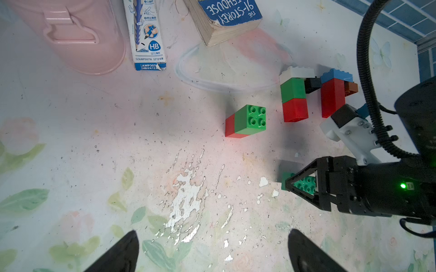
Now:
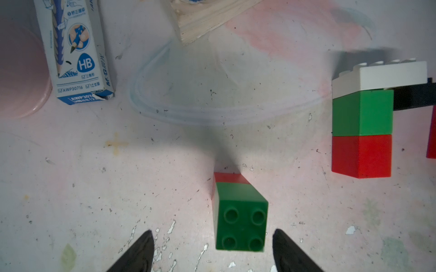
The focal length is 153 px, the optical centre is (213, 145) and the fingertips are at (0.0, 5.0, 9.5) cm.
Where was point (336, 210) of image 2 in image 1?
[288, 143]
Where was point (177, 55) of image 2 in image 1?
[202, 51]
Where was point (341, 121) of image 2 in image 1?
[285, 93]
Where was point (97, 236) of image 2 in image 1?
[151, 161]
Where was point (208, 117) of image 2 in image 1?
[221, 87]
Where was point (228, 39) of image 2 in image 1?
[229, 48]
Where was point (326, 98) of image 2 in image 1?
[277, 84]
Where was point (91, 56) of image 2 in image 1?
[158, 43]
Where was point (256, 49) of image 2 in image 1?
[243, 55]
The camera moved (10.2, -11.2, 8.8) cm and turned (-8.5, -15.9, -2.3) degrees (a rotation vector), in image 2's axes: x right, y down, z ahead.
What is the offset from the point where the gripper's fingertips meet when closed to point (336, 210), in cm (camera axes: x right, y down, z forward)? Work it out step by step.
Match in image 1: (288, 143)
Lens distortion: small
With the camera's turn undone = (288, 143) rotated by (8.5, 15.9, 2.3) degrees = (353, 122)
Shift in y = 122 - 210 = -88 px
Pixels from centre = 122 - 145 = -23 px
Depth = (focal length * move down - pixels from centre * move ahead) / shift = (153 * (-11.2) - (-23) * 8.8) / (-88) = (-1713.6 - (-202.4)) / (-88) = -1511.2 / (-88) = 17.2 cm
Right of the camera ~ 13.9 cm
Down from the camera ~ 6.8 cm
Offset = (right, down, depth) - fingertips = (13.9, 6.8, 17.2) - (0.0, 5.0, 9.5) = (13.9, 1.8, 7.7) cm
Would closing now pinch that exact spot? no
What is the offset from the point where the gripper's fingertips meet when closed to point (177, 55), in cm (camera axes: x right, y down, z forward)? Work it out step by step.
Match in image 1: (202, 51)
Lens distortion: small
With the camera's turn undone = (202, 51) rotated by (8.5, 15.9, 2.3) degrees = (251, 14)
Shift in x = 251 - 177 = 74 px
Pixels from centre = 251 - 213 = 38 px
Depth = (focal length * move right - pixels from centre * move ahead) / shift = (153 * 10.2 - 38 * 8.8) / 74 = (1560.6 - 334.4) / 74 = 1226.2 / 74 = 16.6 cm
Right of the camera ~ -3.9 cm
Down from the camera ~ -9.2 cm
Offset = (right, down, depth) - fingertips = (-3.9, -9.2, 16.6) - (0.0, 5.0, 9.5) = (-3.9, -14.2, 7.1) cm
Would closing now pinch that exact spot? no
